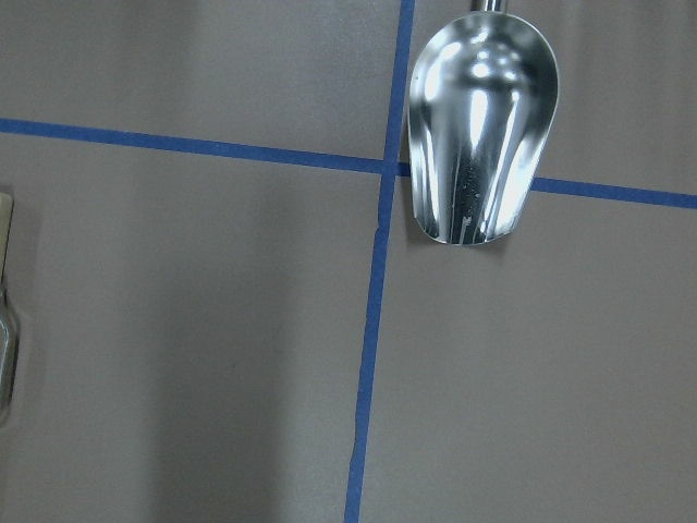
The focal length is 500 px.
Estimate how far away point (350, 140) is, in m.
0.360
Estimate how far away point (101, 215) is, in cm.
35.3
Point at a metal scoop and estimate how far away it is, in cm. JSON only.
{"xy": [485, 78], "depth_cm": 32.9}
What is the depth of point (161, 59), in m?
0.359
